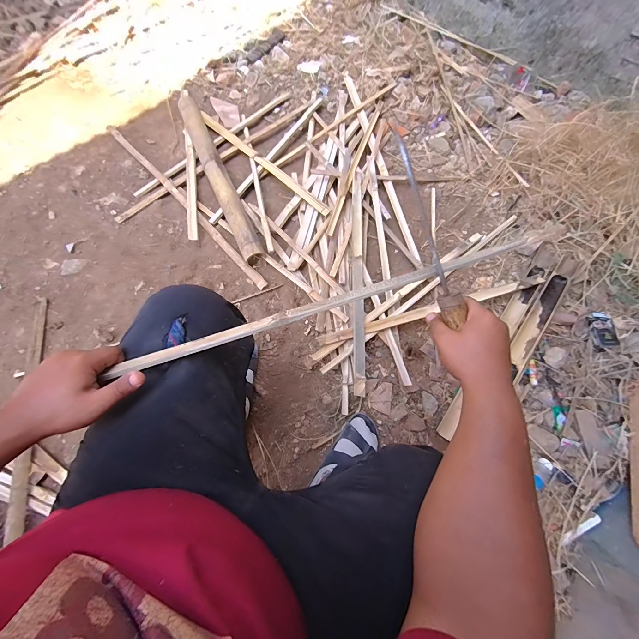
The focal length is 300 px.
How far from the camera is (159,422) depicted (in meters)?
0.381

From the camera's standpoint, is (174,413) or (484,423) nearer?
(484,423)

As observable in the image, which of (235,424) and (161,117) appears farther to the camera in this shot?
(161,117)

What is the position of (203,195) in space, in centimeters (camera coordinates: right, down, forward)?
(-39.6, -42.3, 103.6)

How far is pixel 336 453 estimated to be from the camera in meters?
0.728

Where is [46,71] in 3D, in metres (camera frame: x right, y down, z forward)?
(-1.176, -1.069, 1.309)

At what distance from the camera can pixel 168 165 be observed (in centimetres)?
113.2

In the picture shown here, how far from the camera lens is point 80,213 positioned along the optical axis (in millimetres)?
1007

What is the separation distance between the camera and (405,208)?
1.132 m

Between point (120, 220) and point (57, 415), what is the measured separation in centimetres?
88.2

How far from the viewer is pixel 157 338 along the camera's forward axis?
1.284 ft

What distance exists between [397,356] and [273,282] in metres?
0.429

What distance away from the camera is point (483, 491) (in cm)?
28.6

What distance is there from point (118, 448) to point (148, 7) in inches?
86.00

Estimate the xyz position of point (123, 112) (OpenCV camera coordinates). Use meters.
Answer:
(-0.810, -0.858, 1.257)

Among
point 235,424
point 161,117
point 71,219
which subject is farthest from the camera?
point 161,117

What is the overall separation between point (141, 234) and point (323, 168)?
0.658 metres

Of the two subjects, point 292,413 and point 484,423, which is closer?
point 484,423

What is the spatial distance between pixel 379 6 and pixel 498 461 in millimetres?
2122

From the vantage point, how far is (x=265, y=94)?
4.256 ft

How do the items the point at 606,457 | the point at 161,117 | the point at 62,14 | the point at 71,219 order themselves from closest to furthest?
the point at 606,457 < the point at 71,219 < the point at 161,117 < the point at 62,14

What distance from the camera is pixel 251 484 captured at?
422 millimetres

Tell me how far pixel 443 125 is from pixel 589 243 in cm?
72.0
